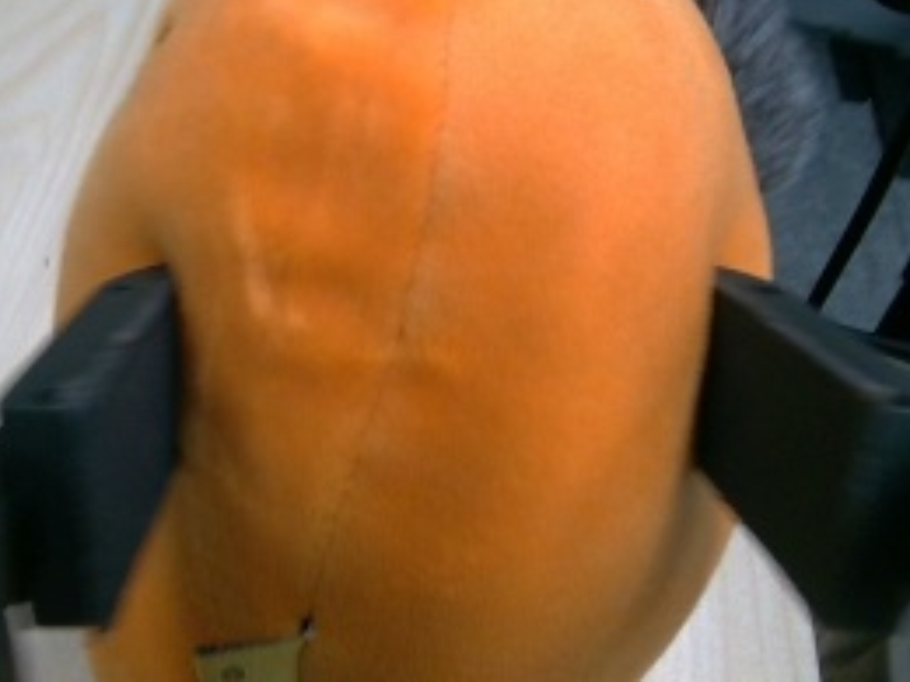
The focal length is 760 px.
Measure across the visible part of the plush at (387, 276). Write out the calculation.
Actual span: about 7.9 cm
Opposite edges: (64, 276), (712, 276)
Span in pixels = 712 - 64 = 648 px
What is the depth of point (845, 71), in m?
1.301
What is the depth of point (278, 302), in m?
0.079
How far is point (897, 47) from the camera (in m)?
1.330
